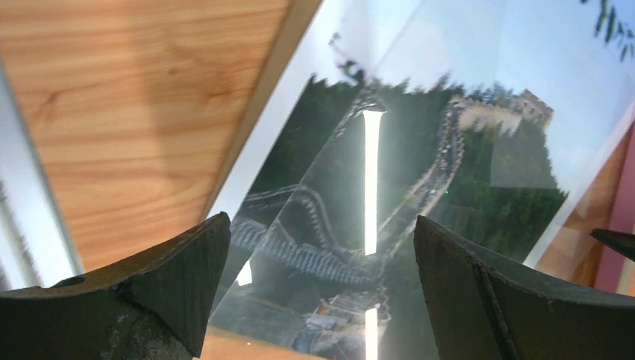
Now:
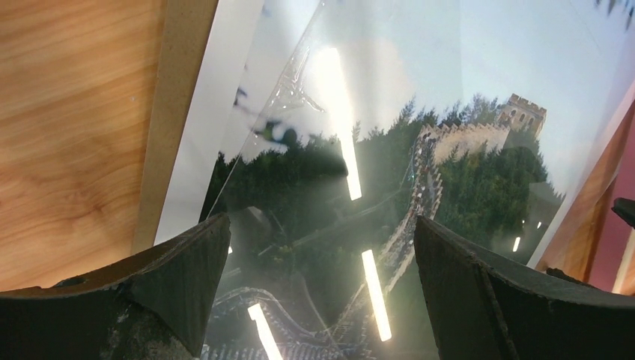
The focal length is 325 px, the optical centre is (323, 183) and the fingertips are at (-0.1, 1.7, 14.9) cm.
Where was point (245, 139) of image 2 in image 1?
[330, 69]
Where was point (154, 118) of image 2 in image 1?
[278, 40]
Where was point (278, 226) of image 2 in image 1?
[338, 143]
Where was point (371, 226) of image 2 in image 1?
[403, 167]
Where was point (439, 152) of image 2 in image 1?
[463, 119]
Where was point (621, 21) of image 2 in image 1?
[616, 52]
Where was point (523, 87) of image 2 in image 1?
[535, 86]
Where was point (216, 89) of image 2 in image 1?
[321, 30]
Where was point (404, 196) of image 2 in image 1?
[433, 148]
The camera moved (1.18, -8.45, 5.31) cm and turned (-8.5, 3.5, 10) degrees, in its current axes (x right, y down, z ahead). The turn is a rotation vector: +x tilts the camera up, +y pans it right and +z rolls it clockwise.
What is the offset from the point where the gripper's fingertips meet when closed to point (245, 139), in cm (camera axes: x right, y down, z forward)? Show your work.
In image 1: (330, 69)
Lens distortion: small
With the camera's turn undone = (330, 69) rotated by (8.5, -3.5, -10) degrees = (284, 14)
Parallax in y = 14 - 139 = -125 px
Pixels from centre = 14 - 183 = -169 px
Depth = (focal length · move down - pixels from centre · move ahead) / parallax = (325 · (-8.45) - (-169) · 5.31) / (-125) = (-2746.25 - (-897.39)) / (-125) = -1848.86 / (-125) = 14.8 cm
Right of the camera = (x - centre x) · depth / focal length = (245 - 323) · 14.8 / 325 = -3.6 cm
Down from the camera = (y - centre y) · depth / focal length = (139 - 183) · 14.8 / 325 = -2.0 cm
From the fingertips = (right, down, depth) - fingertips = (-3.6, -2.0, 14.8) - (-0.1, 1.7, 14.9) = (-3.5, -3.7, -0.1) cm
Between the fingers? no
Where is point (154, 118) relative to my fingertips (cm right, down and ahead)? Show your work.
In image 1: (278, 40)
Lens distortion: small
With the camera's turn undone = (278, 40) rotated by (8.5, -3.5, -10) degrees = (222, -11)
Parallax in y = -11 - 118 = -129 px
Pixels from centre = -11 - 183 = -194 px
Depth = (focal length · move down - pixels from centre · move ahead) / parallax = (325 · (-8.45) - (-194) · 5.31) / (-129) = (-2746.25 - (-1030.14)) / (-129) = -1716.11 / (-129) = 13.3 cm
Right of the camera = (x - centre x) · depth / focal length = (154 - 323) · 13.3 / 325 = -6.9 cm
Down from the camera = (y - centre y) · depth / focal length = (118 - 183) · 13.3 / 325 = -2.7 cm
From the fingertips = (right, down, depth) - fingertips = (-6.9, -2.7, 13.3) - (-0.1, 1.7, 14.9) = (-6.8, -4.4, -1.6) cm
Between the fingers? no
